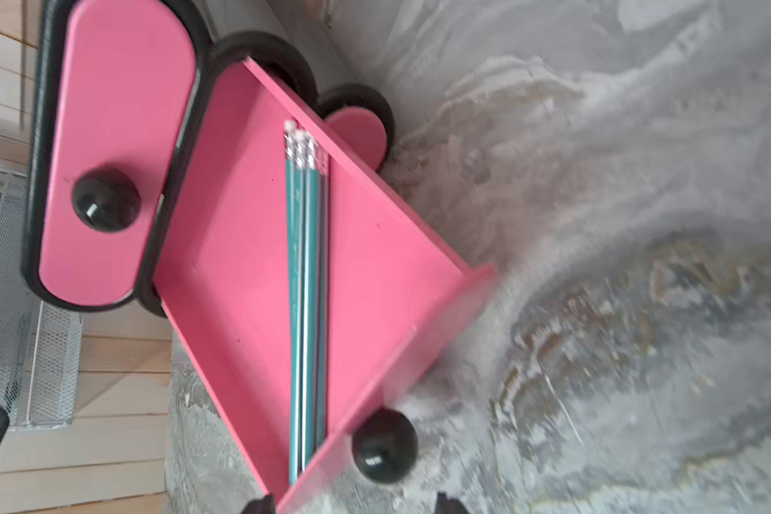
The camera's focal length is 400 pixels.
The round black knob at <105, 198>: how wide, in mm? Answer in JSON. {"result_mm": 29}
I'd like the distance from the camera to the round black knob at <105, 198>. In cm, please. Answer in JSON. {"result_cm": 20.1}
